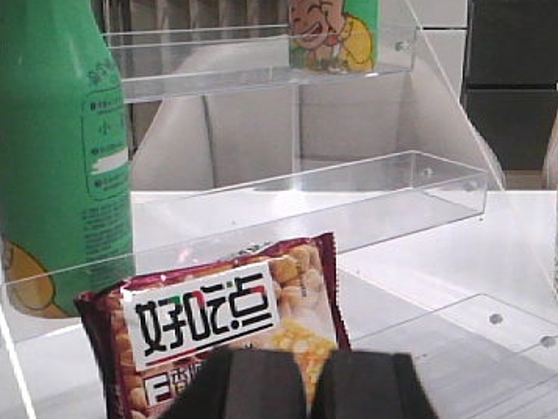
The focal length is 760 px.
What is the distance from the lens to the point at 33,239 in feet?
1.214

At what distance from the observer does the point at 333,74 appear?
54.4cm

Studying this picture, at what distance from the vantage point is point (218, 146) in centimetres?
106.8

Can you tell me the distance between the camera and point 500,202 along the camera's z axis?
2.941 feet

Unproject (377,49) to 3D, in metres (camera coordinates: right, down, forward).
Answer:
(0.071, -0.115, 0.554)

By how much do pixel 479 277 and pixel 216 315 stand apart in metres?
0.381

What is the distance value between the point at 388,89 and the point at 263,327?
75.5cm

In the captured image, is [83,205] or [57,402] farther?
[57,402]

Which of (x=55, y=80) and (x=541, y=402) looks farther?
(x=541, y=402)

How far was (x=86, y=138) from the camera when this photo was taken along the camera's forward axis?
36.1 cm

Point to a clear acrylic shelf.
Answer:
(282, 64)

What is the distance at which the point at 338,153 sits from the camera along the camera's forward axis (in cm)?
110.7

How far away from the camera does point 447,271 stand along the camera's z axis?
2.311 feet

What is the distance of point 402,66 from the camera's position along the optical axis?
0.572 metres

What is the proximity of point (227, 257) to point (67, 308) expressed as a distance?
3.25 inches

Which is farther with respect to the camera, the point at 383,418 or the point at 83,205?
the point at 83,205

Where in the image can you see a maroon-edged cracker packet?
(225, 336)

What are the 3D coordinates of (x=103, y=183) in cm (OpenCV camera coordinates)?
(-8.4, -1.2, 37.2)

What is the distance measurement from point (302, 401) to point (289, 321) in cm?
29.3
